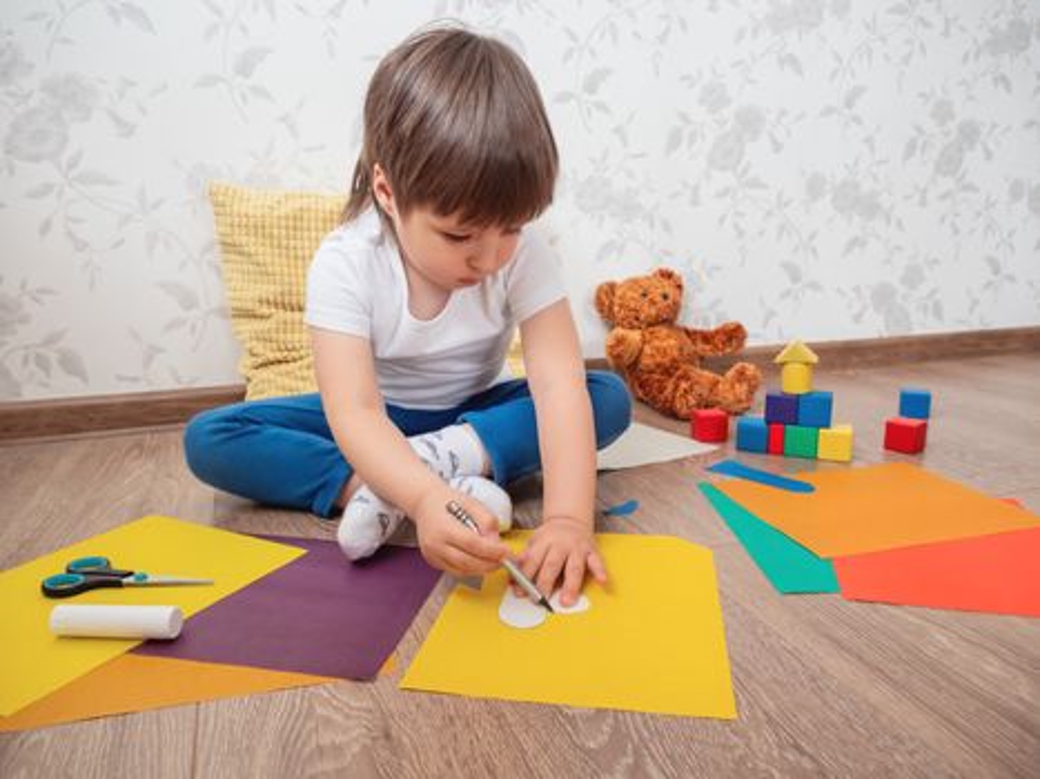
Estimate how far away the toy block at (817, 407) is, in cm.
110.5
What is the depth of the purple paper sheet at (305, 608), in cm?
63.4
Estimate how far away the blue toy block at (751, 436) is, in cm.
112.9
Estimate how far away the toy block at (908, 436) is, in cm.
111.2
